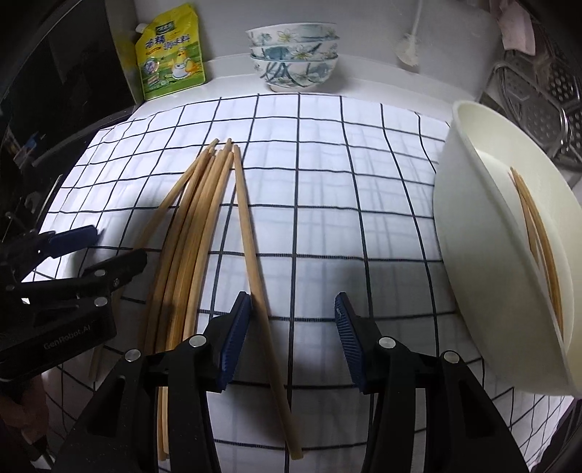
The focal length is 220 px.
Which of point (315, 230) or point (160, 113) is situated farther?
point (160, 113)

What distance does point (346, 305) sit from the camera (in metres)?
0.107

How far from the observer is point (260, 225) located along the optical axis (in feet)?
0.498

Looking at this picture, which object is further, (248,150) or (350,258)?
(248,150)

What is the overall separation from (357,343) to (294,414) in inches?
2.43

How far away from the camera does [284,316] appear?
124 millimetres

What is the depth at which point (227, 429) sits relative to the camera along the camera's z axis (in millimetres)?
91

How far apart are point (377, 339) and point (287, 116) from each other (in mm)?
222

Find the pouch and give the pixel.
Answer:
(169,54)

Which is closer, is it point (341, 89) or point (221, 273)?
point (221, 273)

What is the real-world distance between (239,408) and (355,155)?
0.703 ft

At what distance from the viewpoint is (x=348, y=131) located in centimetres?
20.5

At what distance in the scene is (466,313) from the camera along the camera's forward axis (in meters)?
0.108

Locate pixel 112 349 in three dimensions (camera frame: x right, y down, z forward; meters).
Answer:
(-0.126, 0.071, 0.106)

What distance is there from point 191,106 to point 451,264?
1.018ft

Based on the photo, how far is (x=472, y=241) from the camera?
0.306 ft

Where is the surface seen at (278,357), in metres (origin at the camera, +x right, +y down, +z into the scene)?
(-0.008, 0.060, 0.113)

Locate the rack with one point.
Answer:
[538, 105]

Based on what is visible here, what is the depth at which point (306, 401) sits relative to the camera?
0.101m
